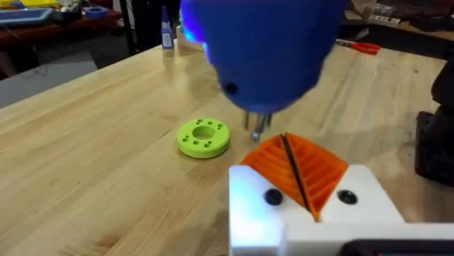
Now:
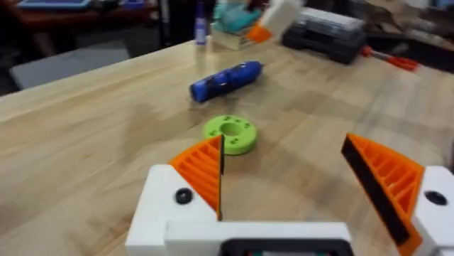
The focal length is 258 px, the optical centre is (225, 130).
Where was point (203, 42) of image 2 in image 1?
[170, 46]
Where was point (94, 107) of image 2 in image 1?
[59, 127]
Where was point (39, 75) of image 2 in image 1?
[0, 97]
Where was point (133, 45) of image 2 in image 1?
[101, 55]
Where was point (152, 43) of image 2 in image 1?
[121, 50]
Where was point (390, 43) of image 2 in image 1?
[353, 29]
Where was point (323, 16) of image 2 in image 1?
hidden
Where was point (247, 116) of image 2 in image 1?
[219, 117]
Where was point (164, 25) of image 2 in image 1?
[132, 31]
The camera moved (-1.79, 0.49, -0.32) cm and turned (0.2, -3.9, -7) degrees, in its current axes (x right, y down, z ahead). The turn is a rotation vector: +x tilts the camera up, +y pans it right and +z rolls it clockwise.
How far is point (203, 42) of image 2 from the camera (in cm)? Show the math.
Match in image 1: (170, 46)
Lens distortion: small
With the camera's turn undone = (170, 46) rotated by (-0.2, 3.9, 7) degrees = (199, 43)
Disparity in x = 199 - 203 = -4 px, too small to triangulate
Estimated depth ~ 79.1 cm
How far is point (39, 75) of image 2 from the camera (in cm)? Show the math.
Match in image 1: (0, 97)
Lens distortion: small
With the camera's turn undone = (0, 97) rotated by (-0.2, 3.9, 7) degrees = (35, 75)
Disparity in x = 35 - 39 = -4 px, too small to triangulate
Estimated depth ~ 125.3 cm
